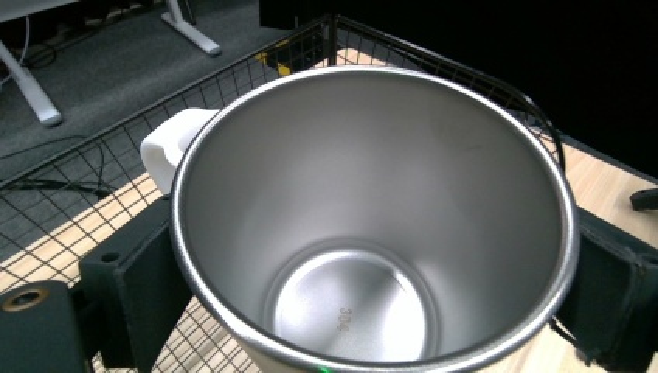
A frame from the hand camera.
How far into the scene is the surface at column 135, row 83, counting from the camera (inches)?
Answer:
I'd estimate 62.5 in.
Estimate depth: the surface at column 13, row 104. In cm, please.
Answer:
146.9 cm, roughly.
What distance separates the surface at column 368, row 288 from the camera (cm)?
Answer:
12.8 cm from the camera.
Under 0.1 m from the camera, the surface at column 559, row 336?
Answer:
no
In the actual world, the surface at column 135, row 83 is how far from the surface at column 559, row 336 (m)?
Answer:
1.824 m or so.
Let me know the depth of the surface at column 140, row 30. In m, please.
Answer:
I'd estimate 1.902 m.
